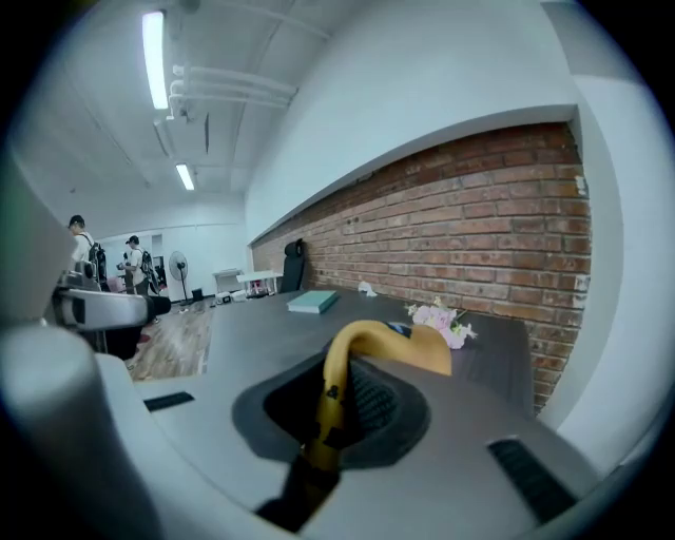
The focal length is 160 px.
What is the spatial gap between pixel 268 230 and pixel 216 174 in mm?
2558

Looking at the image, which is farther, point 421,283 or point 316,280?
point 316,280

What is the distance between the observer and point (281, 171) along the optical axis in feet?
4.97

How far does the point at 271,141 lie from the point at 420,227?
2.32m

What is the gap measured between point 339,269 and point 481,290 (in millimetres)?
867

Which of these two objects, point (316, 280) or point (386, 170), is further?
point (316, 280)

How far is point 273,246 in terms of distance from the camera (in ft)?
7.90

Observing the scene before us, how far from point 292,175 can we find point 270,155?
988mm

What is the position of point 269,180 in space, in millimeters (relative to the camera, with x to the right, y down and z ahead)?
(-935, -1207, 1868)

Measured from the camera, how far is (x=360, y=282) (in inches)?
39.17

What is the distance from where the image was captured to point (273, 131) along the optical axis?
1.68 meters

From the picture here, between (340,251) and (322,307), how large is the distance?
1.714 ft

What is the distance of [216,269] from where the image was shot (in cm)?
377.4

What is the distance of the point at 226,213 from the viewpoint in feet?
12.49

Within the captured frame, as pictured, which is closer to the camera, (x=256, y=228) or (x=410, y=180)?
(x=410, y=180)

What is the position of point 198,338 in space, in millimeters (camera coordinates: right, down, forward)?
(-1988, 954, 1718)

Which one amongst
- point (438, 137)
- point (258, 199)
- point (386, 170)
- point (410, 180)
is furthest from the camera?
point (258, 199)

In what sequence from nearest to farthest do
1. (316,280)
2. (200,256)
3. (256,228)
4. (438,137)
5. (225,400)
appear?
1. (225,400)
2. (438,137)
3. (316,280)
4. (256,228)
5. (200,256)

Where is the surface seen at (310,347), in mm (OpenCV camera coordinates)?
(-81, 217, 419)

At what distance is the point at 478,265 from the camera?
1.583ft

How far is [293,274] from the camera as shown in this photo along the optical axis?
1437 mm

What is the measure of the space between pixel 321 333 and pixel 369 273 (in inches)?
20.73

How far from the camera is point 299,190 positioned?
1.22m
